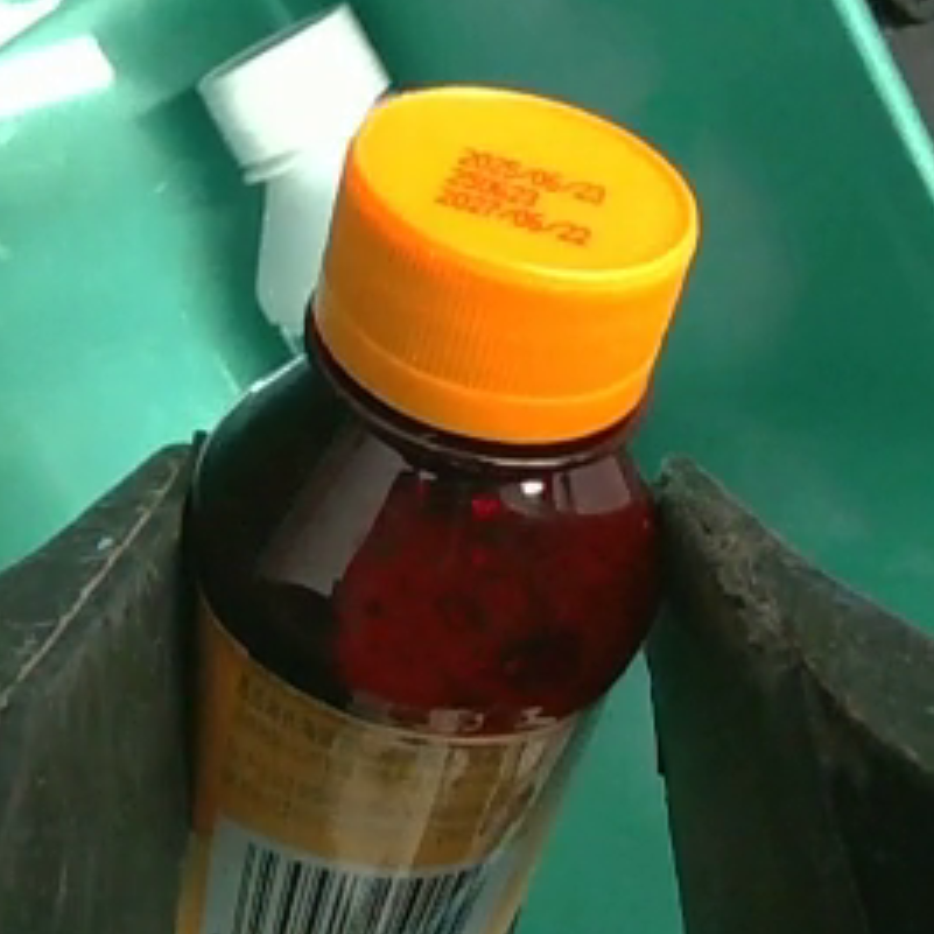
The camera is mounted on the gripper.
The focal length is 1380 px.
What does the orange cap at column 508, row 260 measure across (mm)?
Answer: 26mm
From the camera, how far is the orange cap at column 508, row 260 (mm)?
Answer: 98mm
Along the viewing direction, how far away is the bottle at column 421, row 564 (mm)?
Answer: 110mm
